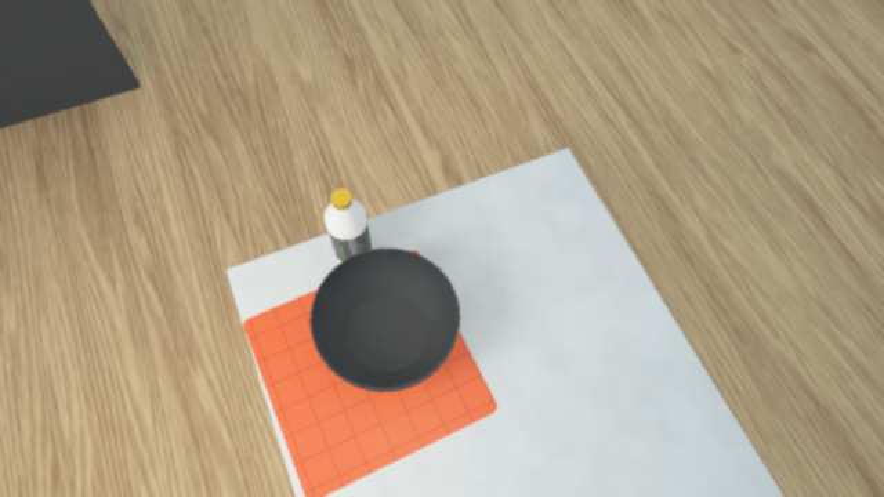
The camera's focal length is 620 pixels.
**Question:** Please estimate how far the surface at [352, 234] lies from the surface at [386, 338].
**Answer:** 18.0 centimeters

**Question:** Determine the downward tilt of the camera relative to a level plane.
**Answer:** 64 deg

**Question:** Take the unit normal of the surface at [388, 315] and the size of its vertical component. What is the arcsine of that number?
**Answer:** 90 deg

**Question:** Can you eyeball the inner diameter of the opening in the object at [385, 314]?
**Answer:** 21.9 centimeters

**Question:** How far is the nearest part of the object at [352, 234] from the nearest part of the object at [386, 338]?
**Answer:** 1.6 centimeters

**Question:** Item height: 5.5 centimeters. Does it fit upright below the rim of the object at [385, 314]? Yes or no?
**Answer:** yes

